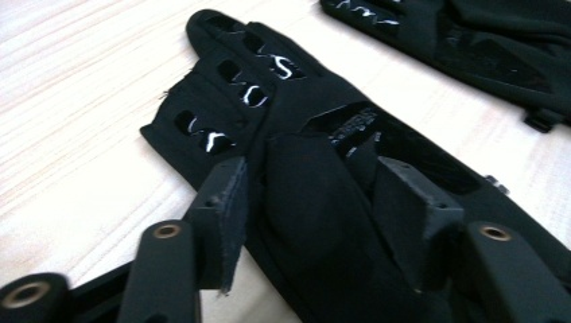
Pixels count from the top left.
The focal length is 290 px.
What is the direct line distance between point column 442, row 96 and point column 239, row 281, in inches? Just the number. 5.8
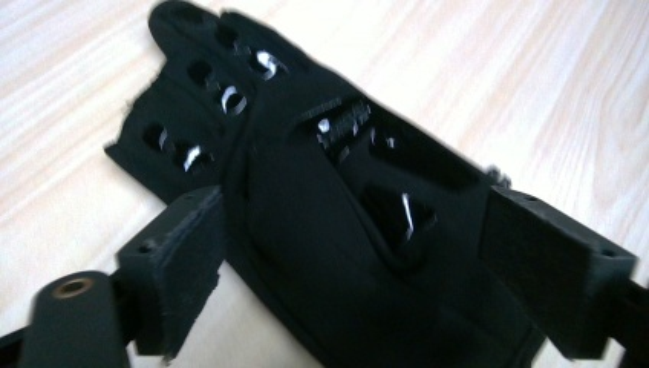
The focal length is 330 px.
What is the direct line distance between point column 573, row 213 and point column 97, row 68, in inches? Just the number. 9.3
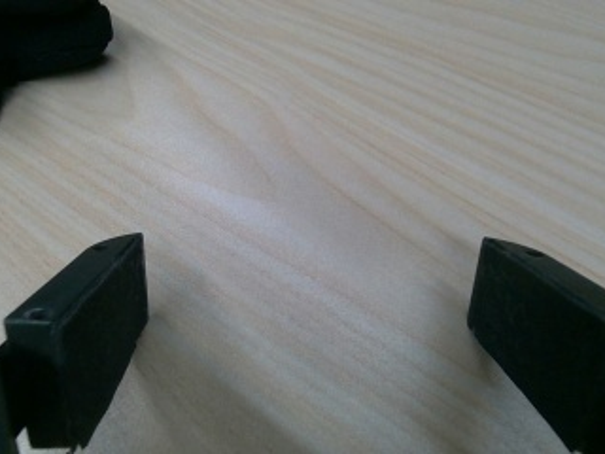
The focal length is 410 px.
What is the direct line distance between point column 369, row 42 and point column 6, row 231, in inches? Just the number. 5.4
